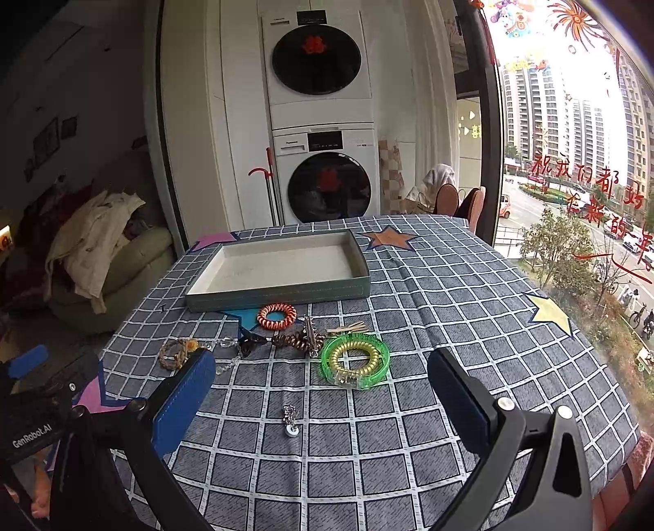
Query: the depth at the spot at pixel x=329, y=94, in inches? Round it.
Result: The depth of the spot at pixel x=329, y=94 is 44 inches.
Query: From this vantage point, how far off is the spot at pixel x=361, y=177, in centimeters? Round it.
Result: The distance between the lens and the spot at pixel x=361, y=177 is 139 centimeters.
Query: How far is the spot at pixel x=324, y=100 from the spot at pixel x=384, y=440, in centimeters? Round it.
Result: Straight-line distance, the spot at pixel x=324, y=100 to the spot at pixel x=384, y=440: 149 centimeters.
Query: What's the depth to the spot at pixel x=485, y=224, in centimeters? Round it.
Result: The range from the camera to the spot at pixel x=485, y=224 is 106 centimeters.
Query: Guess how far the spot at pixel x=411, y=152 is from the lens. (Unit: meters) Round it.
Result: From the lens, the spot at pixel x=411, y=152 is about 1.43 meters away.
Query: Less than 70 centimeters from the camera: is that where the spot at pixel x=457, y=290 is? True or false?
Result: True.
